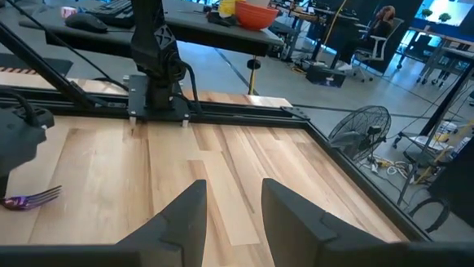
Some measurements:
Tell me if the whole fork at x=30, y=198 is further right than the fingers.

No.

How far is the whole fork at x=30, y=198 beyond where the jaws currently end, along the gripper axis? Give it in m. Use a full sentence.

Moving straight along its axis, the tool tip reaches the level of the whole fork at x=30, y=198 after 0.190m.

